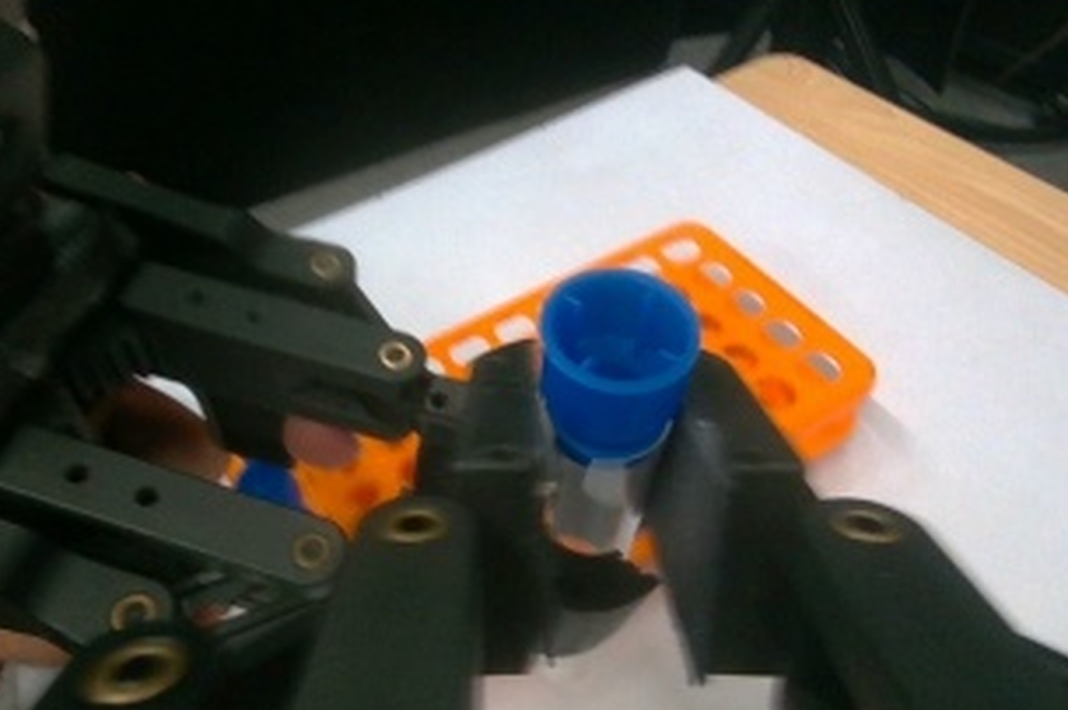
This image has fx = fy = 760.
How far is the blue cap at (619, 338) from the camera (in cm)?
8.9
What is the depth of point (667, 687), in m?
0.28
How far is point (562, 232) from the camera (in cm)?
45.2
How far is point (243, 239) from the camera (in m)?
0.14
